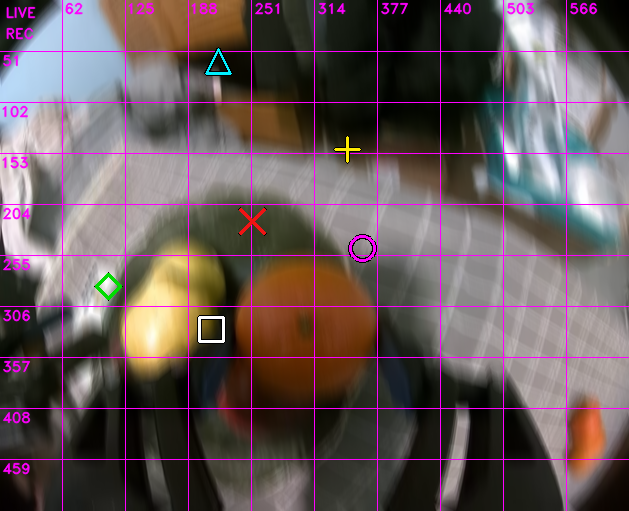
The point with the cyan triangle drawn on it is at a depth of 0.623 metres.
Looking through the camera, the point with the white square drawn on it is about 0.128 metres away.
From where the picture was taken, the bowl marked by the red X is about 0.209 metres away.
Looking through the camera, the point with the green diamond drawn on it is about 0.241 metres away.
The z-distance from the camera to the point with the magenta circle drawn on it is 0.200 metres.
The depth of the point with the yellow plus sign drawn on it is 0.600 metres.
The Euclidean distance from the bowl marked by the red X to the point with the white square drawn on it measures 0.109 metres.
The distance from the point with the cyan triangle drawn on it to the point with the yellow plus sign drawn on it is 0.594 metres.
